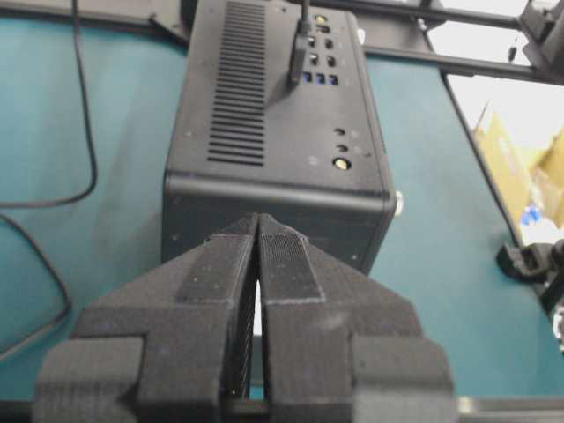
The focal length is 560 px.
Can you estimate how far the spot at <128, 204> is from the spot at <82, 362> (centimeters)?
42.3 cm.
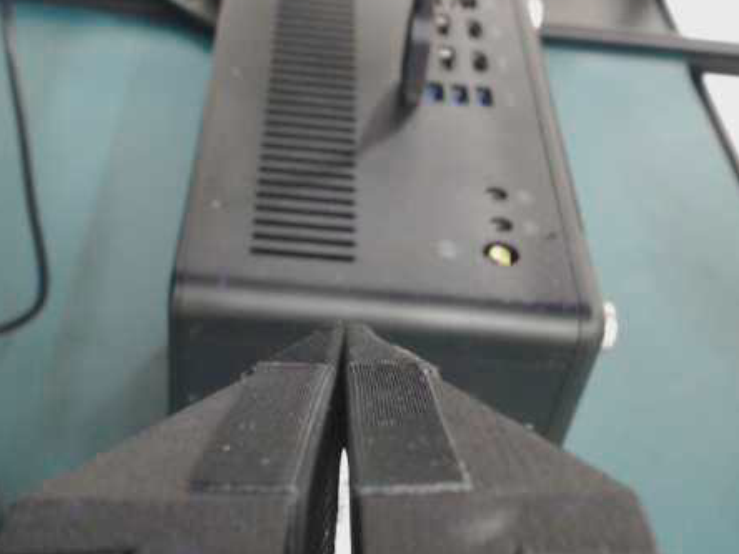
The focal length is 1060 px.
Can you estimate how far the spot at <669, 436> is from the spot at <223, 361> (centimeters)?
28.5 cm.
